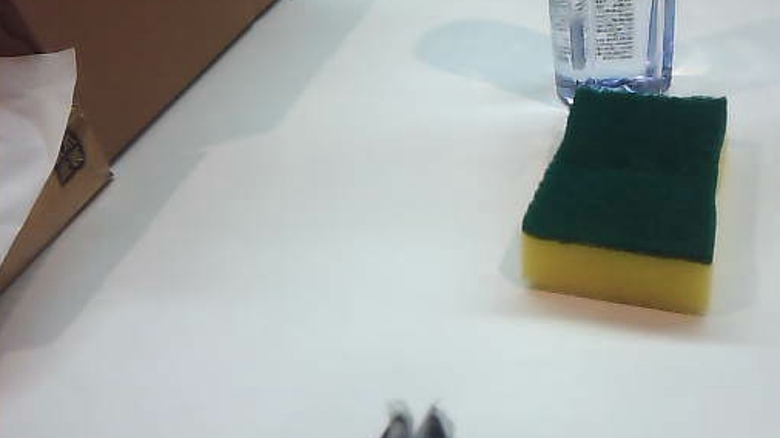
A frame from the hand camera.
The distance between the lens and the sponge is 260 mm.
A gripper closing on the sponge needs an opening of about 67 mm.
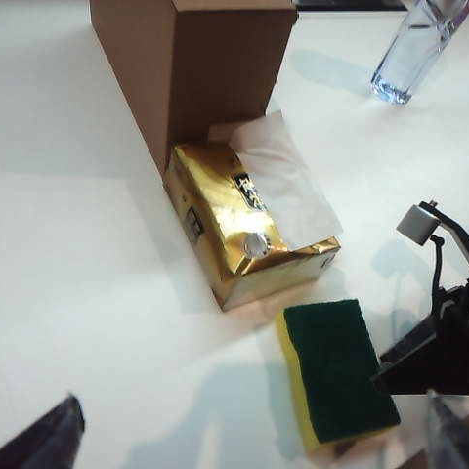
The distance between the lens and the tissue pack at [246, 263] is 328 mm.
